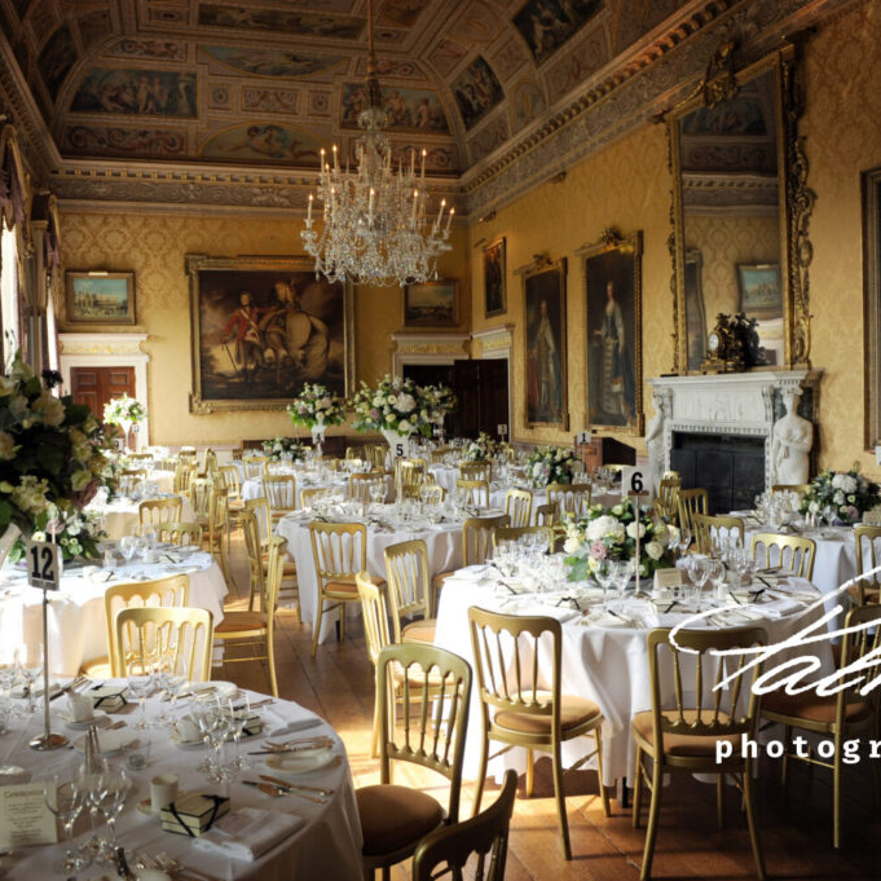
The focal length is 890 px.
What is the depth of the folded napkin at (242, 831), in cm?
209.4
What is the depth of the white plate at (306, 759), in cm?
250.0
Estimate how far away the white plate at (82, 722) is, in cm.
286.1
